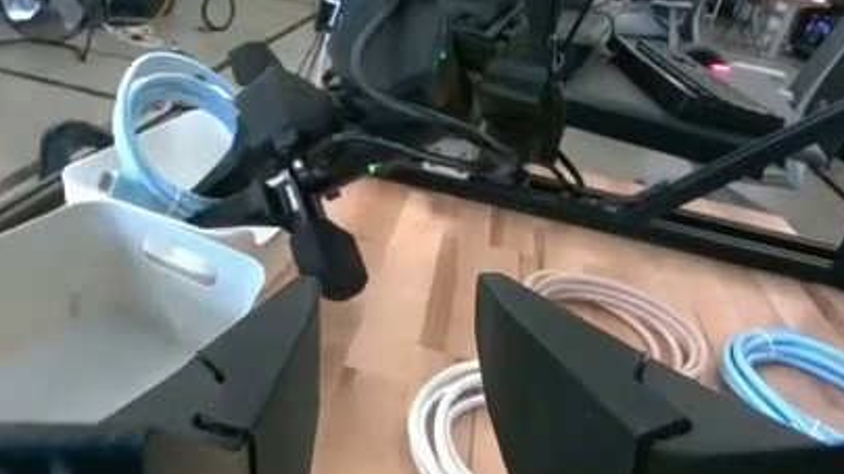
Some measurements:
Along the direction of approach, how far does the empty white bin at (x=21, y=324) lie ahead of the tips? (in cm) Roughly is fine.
roughly 25 cm
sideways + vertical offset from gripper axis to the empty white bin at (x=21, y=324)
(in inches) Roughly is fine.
left 8 in; down 6 in
